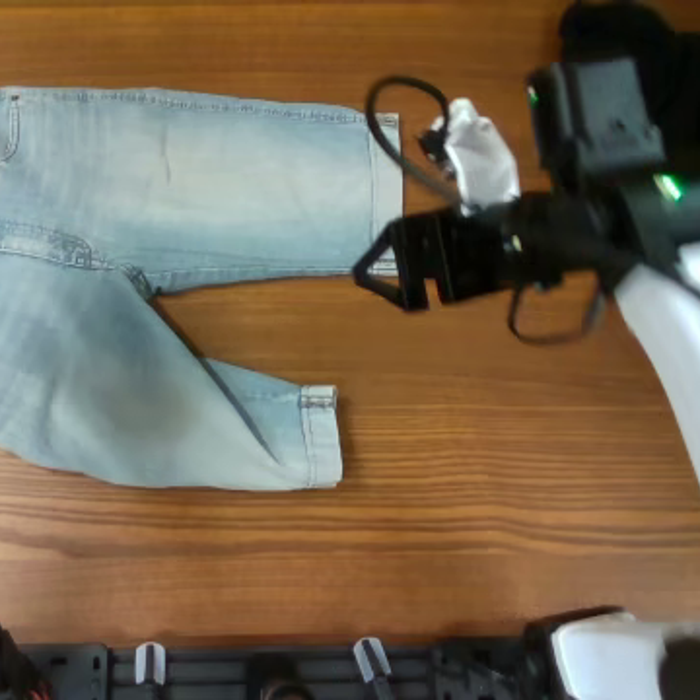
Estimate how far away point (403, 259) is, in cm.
61.4
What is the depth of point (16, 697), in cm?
73.3
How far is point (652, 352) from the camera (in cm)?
47.5
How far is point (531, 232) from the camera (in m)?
0.57
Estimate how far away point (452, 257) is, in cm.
60.4
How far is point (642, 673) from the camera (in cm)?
55.3
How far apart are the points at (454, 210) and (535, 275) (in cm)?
7.0
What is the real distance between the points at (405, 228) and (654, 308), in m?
0.19
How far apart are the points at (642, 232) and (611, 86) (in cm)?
11.3
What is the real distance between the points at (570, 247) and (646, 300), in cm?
5.5
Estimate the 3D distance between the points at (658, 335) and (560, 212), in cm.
8.8
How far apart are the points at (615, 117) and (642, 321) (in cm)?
12.8
